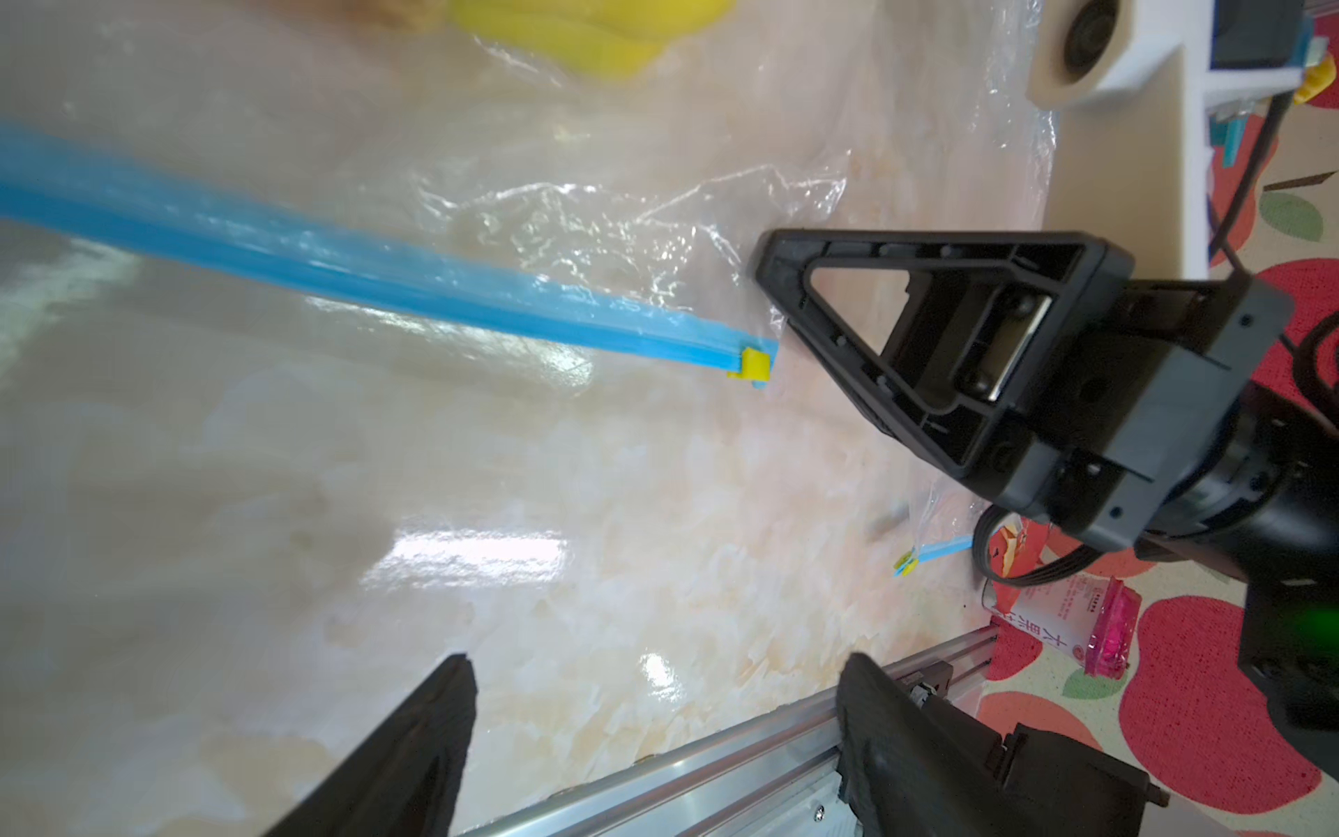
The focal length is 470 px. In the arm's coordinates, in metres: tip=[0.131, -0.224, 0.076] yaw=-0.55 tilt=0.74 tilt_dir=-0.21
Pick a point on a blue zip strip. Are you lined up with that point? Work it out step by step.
Blue zip strip: at (362, 267)
Going straight down, the gripper lands at: (523, 547)
Error right in the picture ~ -0.031 m
Error up in the picture ~ 0.076 m
Picture right, in the arm's axes = (cos(yaw), sin(yaw)) = (cos(-0.55), sin(-0.55)) = (0.853, -0.523)
Picture up, in the arm's axes = (-sin(yaw), cos(yaw)) = (0.523, 0.853)
Move = error right * picture right + error up * picture up = -0.031 * (0.853, -0.523) + 0.076 * (0.523, 0.853) = (0.013, 0.081) m
Goal = tip + move = (0.131, -0.224) + (0.013, 0.081) = (0.144, -0.143) m
Distance to move = sqrt(0.013**2 + 0.081**2) = 0.082 m
Lined up (within 0.02 m)? 0.082 >= 0.02, so no
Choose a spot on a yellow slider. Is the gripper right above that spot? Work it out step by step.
Yellow slider: at (754, 362)
Going straight down, the gripper lands at: (523, 547)
Error right in the picture ~ 0.101 m
Error up in the picture ~ 0.043 m
Picture right, in the arm's axes = (cos(yaw), sin(yaw)) = (cos(-0.55), sin(-0.55)) = (0.853, -0.523)
Picture up, in the arm's axes = (-sin(yaw), cos(yaw)) = (0.523, 0.853)
Move = error right * picture right + error up * picture up = 0.101 * (0.853, -0.523) + 0.043 * (0.523, 0.853) = (0.109, -0.016) m
Goal = tip + move = (0.131, -0.224) + (0.109, -0.016) = (0.240, -0.240) m
Distance to move = sqrt(0.109**2 + (-0.016)**2) = 0.110 m
Lined up (within 0.02 m)? 0.110 >= 0.02, so no
